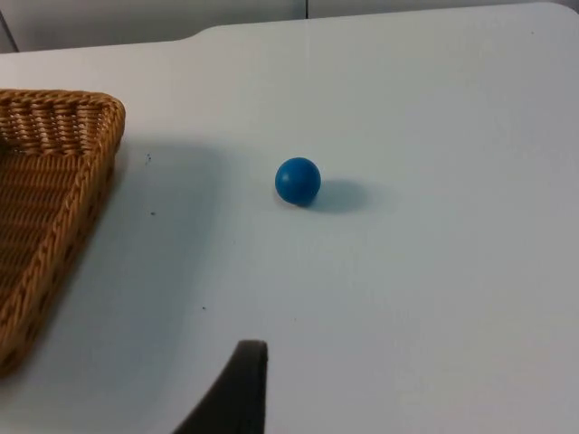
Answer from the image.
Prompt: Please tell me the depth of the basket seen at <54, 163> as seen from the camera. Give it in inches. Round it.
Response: It's 22 inches away.

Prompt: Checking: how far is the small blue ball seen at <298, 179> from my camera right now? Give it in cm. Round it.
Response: 50 centimetres.

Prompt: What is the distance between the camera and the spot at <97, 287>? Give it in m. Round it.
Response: That's 0.47 metres.

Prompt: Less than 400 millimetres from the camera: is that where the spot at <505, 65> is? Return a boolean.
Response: False

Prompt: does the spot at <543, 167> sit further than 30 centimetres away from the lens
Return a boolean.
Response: True

